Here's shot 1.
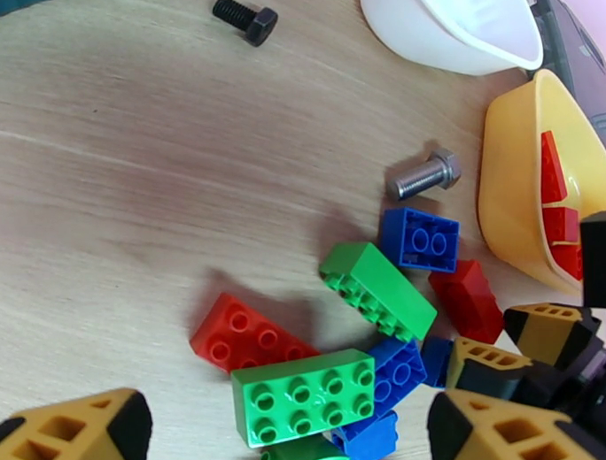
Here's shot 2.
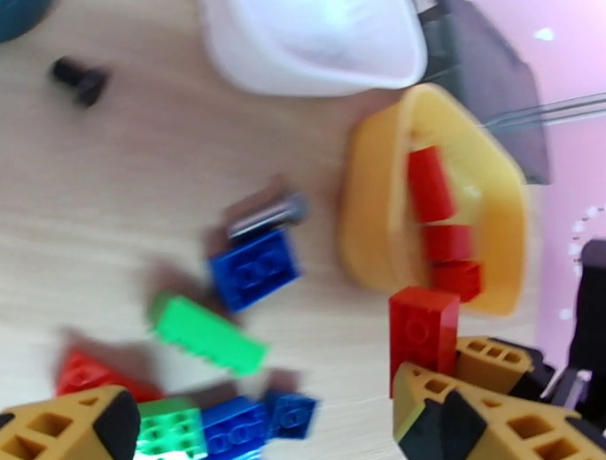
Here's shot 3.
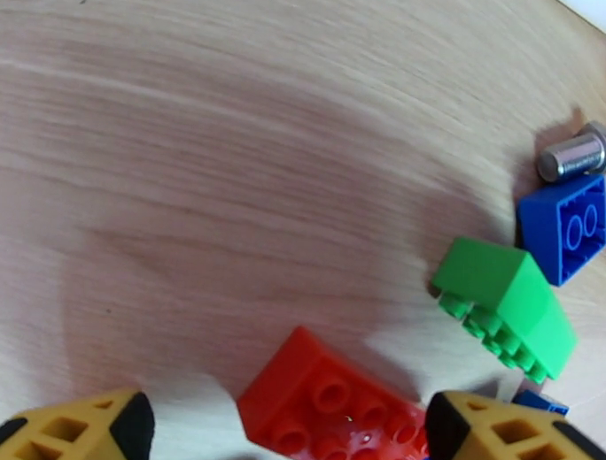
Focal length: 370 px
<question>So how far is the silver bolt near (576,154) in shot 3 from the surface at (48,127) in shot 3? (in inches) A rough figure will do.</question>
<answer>7 inches</answer>
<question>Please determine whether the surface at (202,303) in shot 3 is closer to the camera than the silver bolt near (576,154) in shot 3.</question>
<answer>yes</answer>
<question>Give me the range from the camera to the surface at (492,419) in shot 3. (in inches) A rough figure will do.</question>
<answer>3 inches</answer>
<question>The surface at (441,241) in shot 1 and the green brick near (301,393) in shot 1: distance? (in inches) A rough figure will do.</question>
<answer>5 inches</answer>
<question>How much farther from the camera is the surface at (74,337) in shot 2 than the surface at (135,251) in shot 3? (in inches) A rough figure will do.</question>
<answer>3 inches</answer>
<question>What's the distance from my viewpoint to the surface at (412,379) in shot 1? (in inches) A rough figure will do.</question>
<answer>8 inches</answer>
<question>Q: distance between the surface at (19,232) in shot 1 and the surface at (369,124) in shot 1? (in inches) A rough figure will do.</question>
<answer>8 inches</answer>
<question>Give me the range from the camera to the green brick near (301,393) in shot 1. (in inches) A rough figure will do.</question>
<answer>6 inches</answer>
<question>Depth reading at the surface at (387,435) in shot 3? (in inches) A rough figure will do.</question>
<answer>4 inches</answer>
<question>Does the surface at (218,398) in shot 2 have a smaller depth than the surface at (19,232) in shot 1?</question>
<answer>no</answer>
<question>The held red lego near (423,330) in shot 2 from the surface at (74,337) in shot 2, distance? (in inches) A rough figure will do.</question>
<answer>7 inches</answer>
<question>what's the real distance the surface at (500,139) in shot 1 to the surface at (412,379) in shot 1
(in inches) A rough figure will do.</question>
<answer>7 inches</answer>
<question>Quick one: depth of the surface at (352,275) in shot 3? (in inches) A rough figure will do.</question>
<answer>4 inches</answer>
